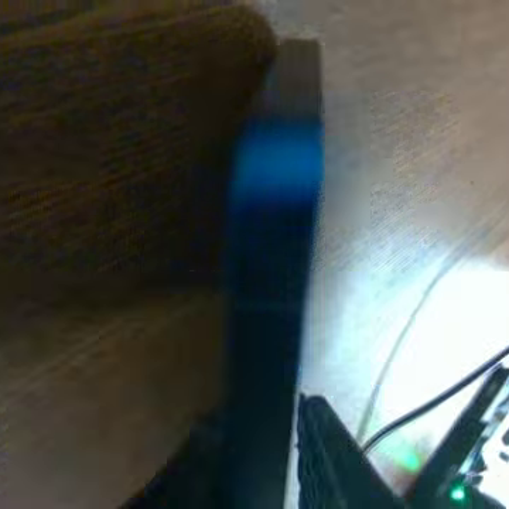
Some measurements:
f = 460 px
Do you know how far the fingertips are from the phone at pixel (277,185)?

6.1 centimeters.

